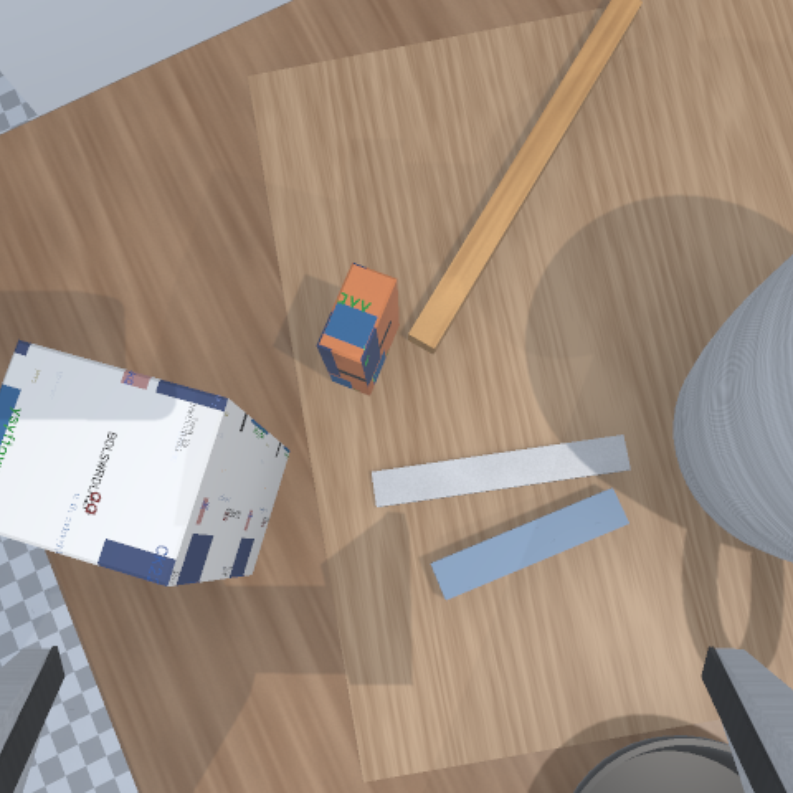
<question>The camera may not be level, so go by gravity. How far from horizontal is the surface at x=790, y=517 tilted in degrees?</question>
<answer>88 degrees</answer>
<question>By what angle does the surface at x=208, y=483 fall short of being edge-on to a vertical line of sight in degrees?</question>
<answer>1 degree</answer>
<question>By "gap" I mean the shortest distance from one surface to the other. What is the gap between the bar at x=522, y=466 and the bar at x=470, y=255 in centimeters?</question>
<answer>3.8 centimeters</answer>
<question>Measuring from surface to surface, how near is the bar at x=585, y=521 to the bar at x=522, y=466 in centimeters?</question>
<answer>0.6 centimeters</answer>
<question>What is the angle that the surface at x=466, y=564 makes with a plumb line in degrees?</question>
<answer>90 degrees</answer>
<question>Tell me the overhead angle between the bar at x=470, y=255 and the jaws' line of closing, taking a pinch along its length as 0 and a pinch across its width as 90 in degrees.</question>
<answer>59 degrees</answer>
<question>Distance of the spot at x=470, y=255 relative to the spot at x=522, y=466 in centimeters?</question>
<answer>7.6 centimeters</answer>
